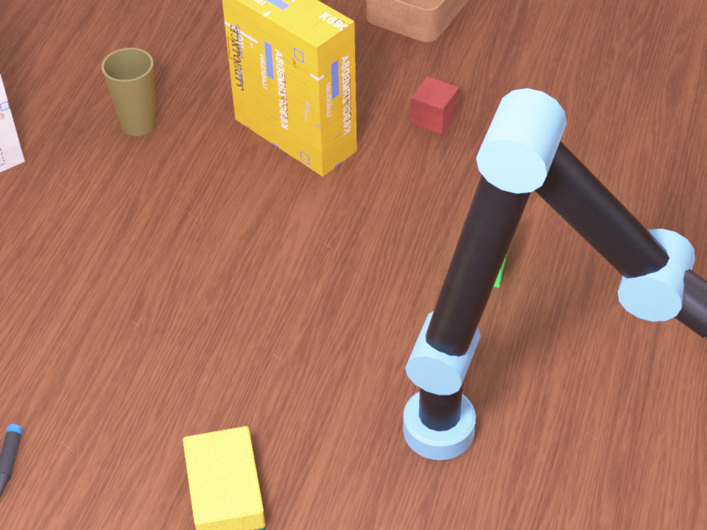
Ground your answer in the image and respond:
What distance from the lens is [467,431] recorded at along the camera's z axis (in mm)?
1456

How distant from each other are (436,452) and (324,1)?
32.39 inches

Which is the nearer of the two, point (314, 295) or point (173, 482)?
point (173, 482)

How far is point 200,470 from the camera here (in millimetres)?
1422

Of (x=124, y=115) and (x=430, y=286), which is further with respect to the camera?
(x=124, y=115)

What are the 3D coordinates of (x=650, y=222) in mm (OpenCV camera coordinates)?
(376, -54, 1700)

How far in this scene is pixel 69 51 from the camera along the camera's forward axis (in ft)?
6.363

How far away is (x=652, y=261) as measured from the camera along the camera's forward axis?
1239 mm

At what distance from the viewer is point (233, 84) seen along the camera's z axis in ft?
5.858

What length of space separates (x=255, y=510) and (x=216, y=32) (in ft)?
2.731

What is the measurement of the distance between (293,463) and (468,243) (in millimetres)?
386

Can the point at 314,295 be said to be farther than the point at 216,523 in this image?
Yes

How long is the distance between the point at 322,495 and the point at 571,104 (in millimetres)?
702

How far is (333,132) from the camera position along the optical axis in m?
1.724

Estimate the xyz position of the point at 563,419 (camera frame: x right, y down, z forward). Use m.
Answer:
(0.235, 0.173, 1.506)

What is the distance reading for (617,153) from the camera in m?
1.784

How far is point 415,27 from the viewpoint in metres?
1.929

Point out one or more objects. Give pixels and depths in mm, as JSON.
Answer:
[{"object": "cube", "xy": [434, 105], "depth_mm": 1780}, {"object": "sponge", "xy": [224, 481], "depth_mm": 1412}]
